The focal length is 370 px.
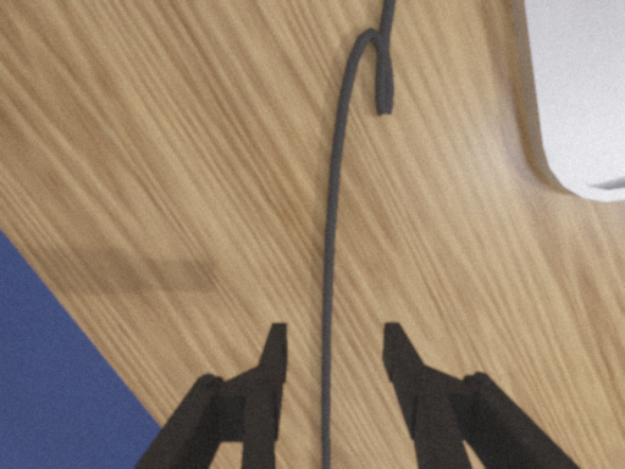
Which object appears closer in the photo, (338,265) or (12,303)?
(338,265)

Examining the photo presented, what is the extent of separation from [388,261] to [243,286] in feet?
0.256

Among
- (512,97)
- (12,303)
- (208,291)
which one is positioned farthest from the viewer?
(12,303)

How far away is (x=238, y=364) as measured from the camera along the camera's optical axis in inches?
8.37

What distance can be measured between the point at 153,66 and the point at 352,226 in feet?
0.393

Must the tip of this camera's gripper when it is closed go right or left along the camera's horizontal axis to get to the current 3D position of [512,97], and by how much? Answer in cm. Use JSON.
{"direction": "right", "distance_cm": 8.4}

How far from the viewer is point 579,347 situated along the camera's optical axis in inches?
8.27

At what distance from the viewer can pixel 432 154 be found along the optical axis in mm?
182

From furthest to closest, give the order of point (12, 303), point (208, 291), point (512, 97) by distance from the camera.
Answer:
point (12, 303), point (208, 291), point (512, 97)

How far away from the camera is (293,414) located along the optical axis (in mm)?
222

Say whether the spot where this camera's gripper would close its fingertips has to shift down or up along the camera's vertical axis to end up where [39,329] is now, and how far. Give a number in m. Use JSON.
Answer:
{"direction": "down", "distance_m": 0.221}

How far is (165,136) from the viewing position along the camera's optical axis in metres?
0.180

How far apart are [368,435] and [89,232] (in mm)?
194

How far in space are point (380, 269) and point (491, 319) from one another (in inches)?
2.71

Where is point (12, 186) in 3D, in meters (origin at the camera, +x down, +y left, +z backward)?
(-0.024, 0.149, -0.186)

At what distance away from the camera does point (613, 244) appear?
0.194m

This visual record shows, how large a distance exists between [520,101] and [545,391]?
0.536 feet

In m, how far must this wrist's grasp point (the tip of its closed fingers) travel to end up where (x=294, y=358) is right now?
0.074

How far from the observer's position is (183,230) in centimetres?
19.2

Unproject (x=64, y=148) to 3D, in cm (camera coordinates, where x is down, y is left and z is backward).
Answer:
(-4.2, 12.0, -18.1)

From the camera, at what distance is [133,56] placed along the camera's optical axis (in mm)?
170

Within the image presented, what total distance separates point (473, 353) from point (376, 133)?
0.134 meters

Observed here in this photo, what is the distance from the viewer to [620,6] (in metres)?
0.163

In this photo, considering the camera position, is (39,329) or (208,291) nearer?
(208,291)

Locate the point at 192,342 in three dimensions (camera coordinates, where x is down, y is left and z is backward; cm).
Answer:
(6.0, 6.7, -20.9)

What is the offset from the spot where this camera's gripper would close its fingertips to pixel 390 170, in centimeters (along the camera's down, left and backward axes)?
(-7.3, -2.9, -3.8)

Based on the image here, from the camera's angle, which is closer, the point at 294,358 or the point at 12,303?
the point at 294,358
